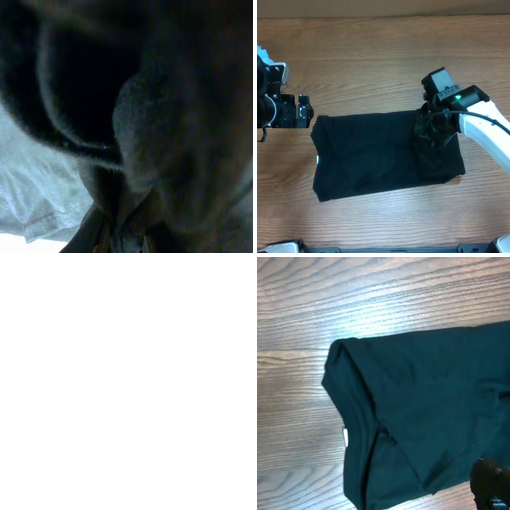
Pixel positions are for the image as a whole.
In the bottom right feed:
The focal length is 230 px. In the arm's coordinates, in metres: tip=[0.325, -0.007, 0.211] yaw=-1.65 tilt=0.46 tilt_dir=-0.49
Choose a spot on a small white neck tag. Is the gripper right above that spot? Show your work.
Small white neck tag: at (346, 435)
Going straight down, the gripper lands at: (332, 402)
Error right in the image ≈ 0.019 m
Error up in the image ≈ -0.048 m
Image right, in the arm's axes = (cos(yaw), sin(yaw)) = (cos(-1.65), sin(-1.65)) = (-0.079, -0.997)
Image up, in the arm's axes = (-sin(yaw), cos(yaw)) = (0.997, -0.079)
Move = error right × image right + error up × image up = 0.019 × (-0.079, -0.997) + (-0.048) × (0.997, -0.079) = (-0.049, -0.015) m
New position = tip + move = (0.325, -0.007) + (-0.049, -0.015) = (0.276, -0.022) m
Length of the move = √((-0.049)² + (-0.015)²) = 0.051 m
Lined up (within 0.02 m)? 0.051 ≥ 0.02, so no
